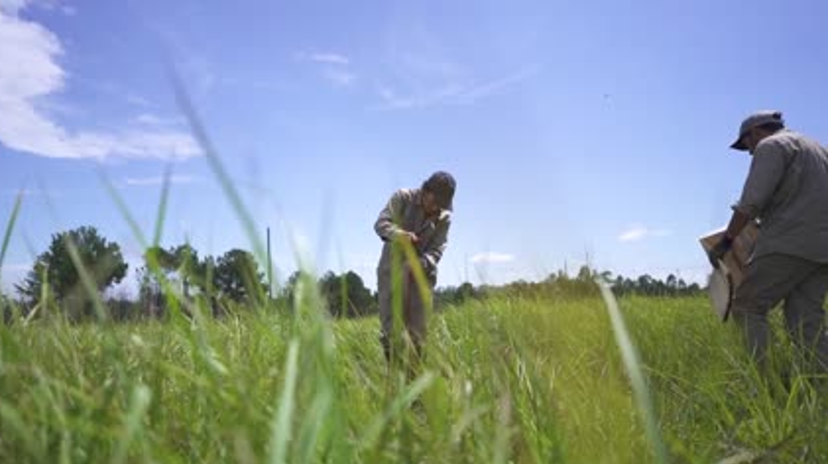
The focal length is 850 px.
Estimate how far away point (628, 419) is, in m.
2.676
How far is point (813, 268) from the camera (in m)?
4.711
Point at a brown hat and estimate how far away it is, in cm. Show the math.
Position in the image: (756, 124)
Opposite edges: (732, 144), (775, 111)
Size in pixels = √((775 − 732)² + (144 − 111)²) = 54 px
Actual size ≈ 32.0 cm
Depth = focal length × actual size / size in pixels = 850 × 32.0 / 54 = 503.7 cm
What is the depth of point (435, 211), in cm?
525.4
